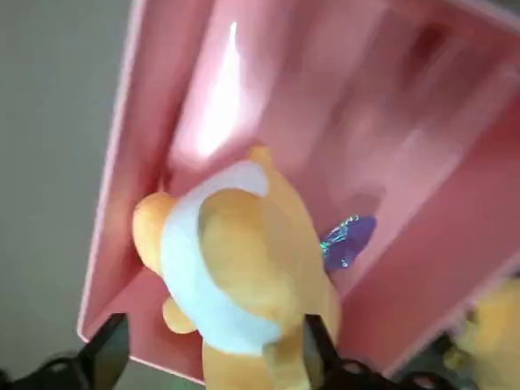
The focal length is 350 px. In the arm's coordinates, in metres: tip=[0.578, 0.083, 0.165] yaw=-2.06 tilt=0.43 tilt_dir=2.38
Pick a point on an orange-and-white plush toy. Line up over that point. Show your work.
Orange-and-white plush toy: at (243, 269)
Going straight down, the gripper lands at: (223, 297)
Offset right in the image ≈ 0.009 m
Offset up in the image ≈ 0.014 m
Image right, in the arm's axes = (cos(yaw), sin(yaw)) = (cos(-2.06), sin(-2.06)) = (-0.470, -0.883)
Image up, in the arm's axes = (-sin(yaw), cos(yaw)) = (0.883, -0.470)
Move = offset right × image right + offset up × image up = 0.009 × (-0.470, -0.883) + 0.014 × (0.883, -0.470) = (0.008, -0.015) m
Target = tip + move = (0.578, 0.083) + (0.008, -0.015) = (0.586, 0.068) m
Length of the move = √(0.008² + (-0.015)²) = 0.017 m
Lined up before moving (within 0.02 m)? 0.017 < 0.02, so yes
